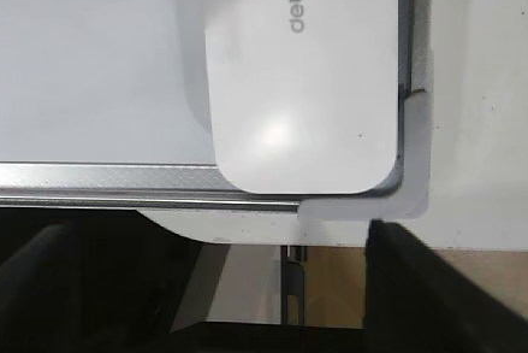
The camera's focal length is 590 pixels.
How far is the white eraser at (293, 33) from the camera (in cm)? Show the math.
Physical size ≈ 6.0 cm
Opposite edges: (205, 33), (397, 33)
Apparent size = 397 − 205 = 192 px
Distance from the camera = focal length × physical size / apparent size = 590 × 6.0 / 192 = 18.4 cm
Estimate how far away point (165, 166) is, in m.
0.234
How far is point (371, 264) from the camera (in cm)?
11.5
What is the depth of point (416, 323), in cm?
9.4
